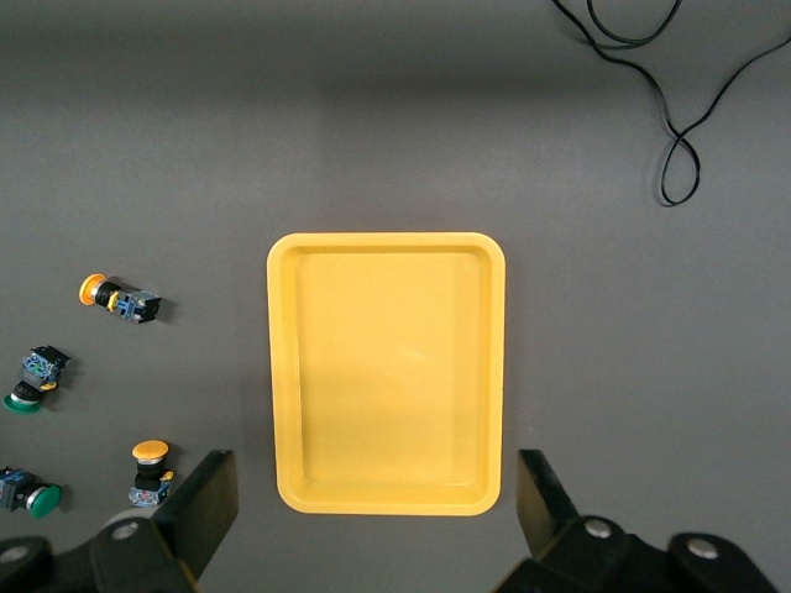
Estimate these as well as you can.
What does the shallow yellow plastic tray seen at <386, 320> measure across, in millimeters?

264 mm

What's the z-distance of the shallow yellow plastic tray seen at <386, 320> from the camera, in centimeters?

56.5 cm

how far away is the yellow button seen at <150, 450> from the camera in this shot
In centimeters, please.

58.6 cm

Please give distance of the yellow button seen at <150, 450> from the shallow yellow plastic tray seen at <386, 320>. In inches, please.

13.2 in

